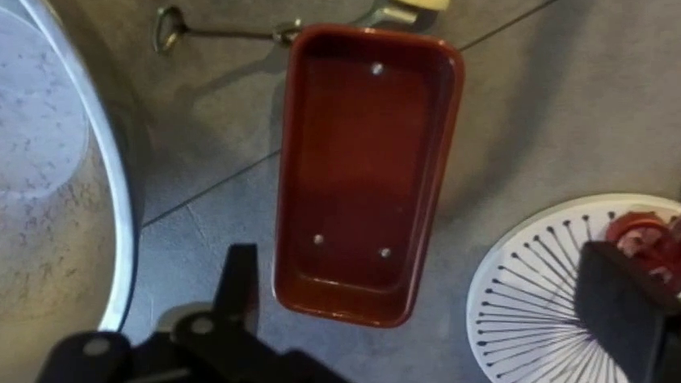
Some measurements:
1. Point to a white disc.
<528, 309>
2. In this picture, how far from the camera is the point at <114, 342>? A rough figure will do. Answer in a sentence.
The depth of the point at <114, 342> is 11 cm.
